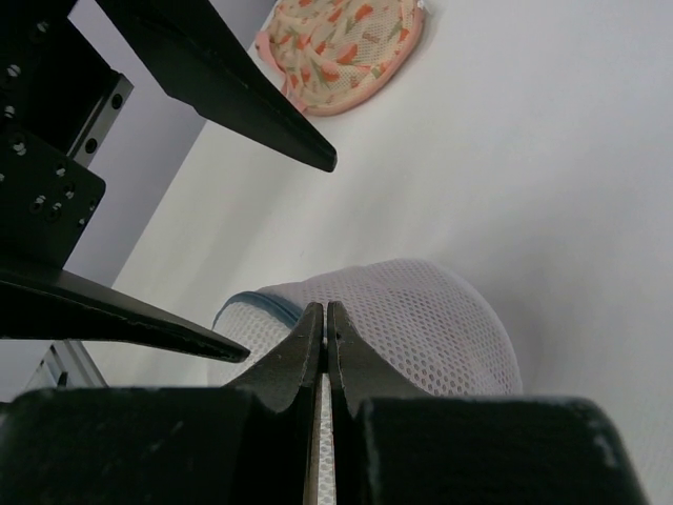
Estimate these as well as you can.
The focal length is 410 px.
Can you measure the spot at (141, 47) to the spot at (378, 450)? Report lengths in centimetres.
15 cm
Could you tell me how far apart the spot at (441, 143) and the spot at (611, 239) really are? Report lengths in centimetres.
17 cm
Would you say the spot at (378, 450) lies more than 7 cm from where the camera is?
Nope
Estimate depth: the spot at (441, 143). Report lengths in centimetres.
38 cm
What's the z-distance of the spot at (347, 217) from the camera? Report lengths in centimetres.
41 cm
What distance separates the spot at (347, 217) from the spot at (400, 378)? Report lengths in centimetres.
34 cm
